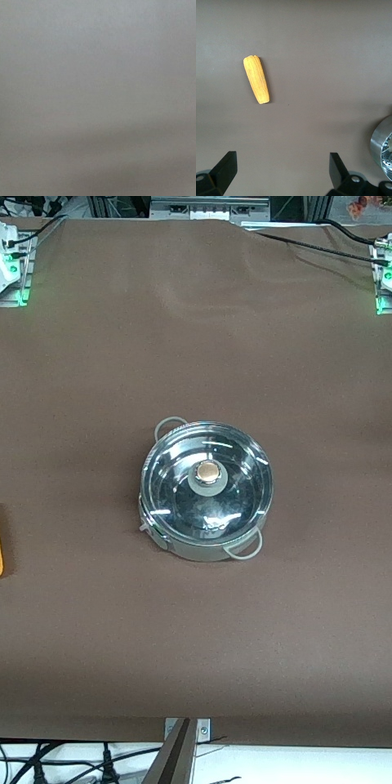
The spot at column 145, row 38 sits 22 inches from the camera.
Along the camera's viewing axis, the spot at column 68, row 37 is 22 inches out.
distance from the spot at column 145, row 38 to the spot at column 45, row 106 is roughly 8 inches
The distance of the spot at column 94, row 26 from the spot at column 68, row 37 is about 2 inches.
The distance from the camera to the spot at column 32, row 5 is 22 inches.
